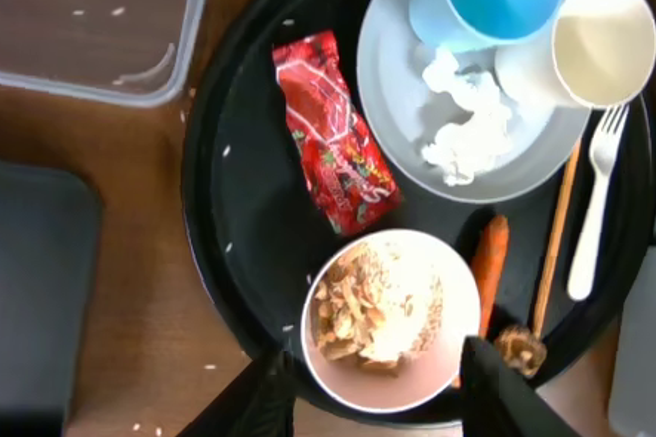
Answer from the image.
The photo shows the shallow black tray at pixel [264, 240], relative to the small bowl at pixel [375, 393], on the left.
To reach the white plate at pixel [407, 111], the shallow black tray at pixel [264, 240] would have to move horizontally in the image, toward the right.
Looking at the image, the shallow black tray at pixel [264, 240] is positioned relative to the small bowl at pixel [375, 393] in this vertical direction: up.
